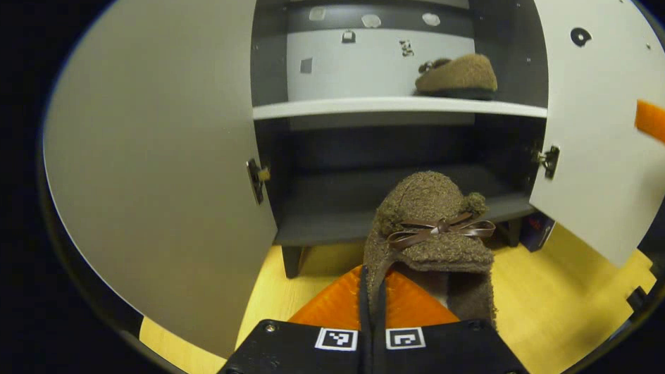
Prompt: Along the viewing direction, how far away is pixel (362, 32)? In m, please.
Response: Looks like 0.400 meters.

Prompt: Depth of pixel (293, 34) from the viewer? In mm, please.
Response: Its depth is about 403 millimeters.

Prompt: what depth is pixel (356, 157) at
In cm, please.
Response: Its depth is about 51.2 centimeters.

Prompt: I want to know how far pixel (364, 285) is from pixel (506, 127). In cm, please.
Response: Somewhere around 43.2 centimeters.

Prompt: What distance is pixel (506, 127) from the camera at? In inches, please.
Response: It's roughly 13.0 inches from the lens.

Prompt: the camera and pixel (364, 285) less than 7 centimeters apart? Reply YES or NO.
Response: NO

